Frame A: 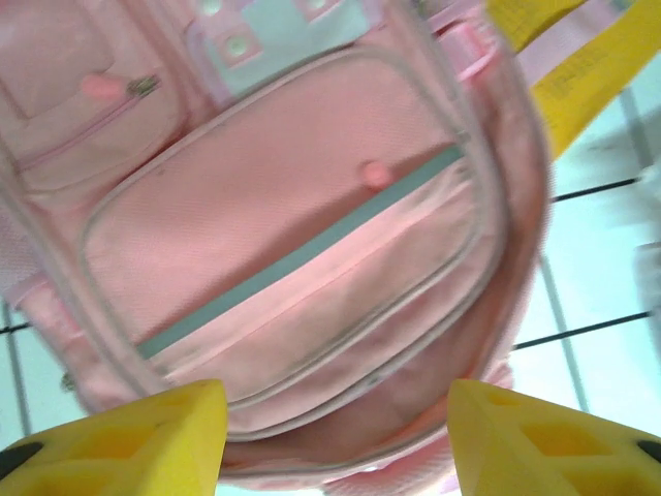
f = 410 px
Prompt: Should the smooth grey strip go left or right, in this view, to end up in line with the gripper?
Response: left

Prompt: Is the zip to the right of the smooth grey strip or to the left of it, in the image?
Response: left

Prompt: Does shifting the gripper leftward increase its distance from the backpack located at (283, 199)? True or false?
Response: False.

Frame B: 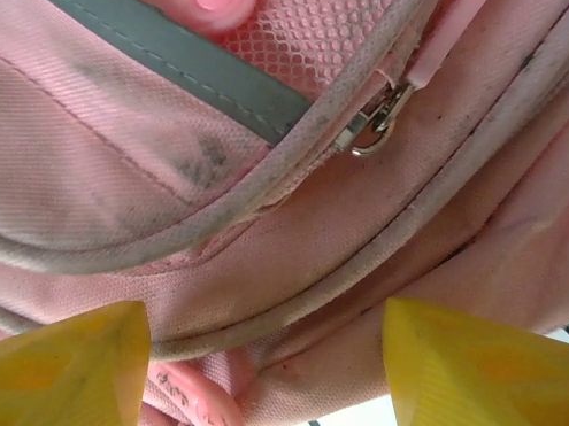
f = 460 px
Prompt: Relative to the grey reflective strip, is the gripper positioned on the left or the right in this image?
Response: right

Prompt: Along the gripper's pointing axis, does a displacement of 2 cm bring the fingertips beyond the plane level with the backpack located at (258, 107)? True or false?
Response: True.

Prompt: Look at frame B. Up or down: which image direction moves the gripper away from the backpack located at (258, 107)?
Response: down

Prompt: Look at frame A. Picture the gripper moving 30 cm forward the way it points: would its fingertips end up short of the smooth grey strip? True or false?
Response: False.

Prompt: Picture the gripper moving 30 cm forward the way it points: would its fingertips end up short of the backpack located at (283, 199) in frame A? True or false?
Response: False.

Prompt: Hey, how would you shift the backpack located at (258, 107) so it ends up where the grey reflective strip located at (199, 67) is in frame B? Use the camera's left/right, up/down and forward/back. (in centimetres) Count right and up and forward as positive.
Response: (-1, 1, 0)

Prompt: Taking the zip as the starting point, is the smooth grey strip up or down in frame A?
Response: down

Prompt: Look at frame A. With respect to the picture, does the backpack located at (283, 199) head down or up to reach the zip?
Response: up

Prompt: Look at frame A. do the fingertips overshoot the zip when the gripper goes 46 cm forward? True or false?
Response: True.

